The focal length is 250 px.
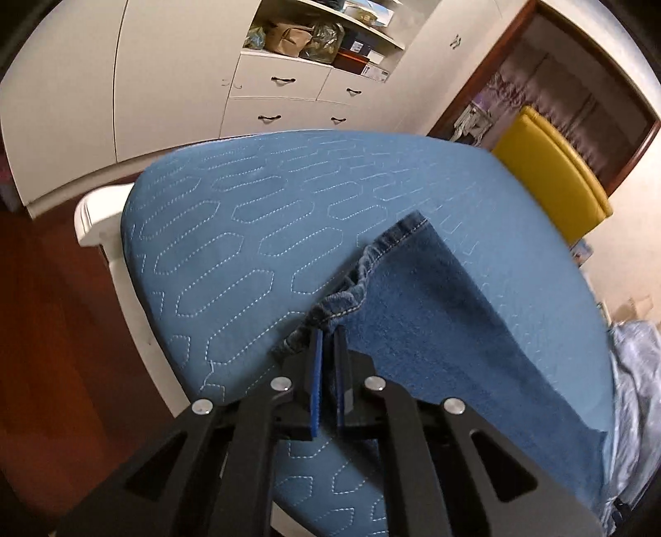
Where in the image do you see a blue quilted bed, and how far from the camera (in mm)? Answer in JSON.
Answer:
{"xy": [247, 215], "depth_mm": 171}

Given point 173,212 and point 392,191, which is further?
point 392,191

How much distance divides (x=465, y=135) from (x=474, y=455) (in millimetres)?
2991

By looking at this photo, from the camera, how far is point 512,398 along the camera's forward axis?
159 mm

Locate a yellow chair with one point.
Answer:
[549,169]

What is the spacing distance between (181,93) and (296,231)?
1.012 m

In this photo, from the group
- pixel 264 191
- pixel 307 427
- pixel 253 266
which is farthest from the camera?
pixel 264 191

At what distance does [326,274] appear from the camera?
171mm

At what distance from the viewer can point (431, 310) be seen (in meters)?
0.172

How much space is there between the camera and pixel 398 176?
0.971 ft

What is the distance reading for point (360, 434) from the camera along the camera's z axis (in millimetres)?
64

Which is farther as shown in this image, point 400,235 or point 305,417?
point 400,235

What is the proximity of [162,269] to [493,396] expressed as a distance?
25.5 centimetres

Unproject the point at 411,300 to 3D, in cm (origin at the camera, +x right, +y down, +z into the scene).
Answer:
(5.6, 2.0, 17.0)

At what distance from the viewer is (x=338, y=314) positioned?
137 millimetres

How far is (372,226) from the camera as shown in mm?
217

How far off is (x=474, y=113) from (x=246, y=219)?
2.901 meters

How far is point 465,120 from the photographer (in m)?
2.069

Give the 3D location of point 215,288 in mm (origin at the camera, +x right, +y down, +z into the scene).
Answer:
(-66, 9, 139)
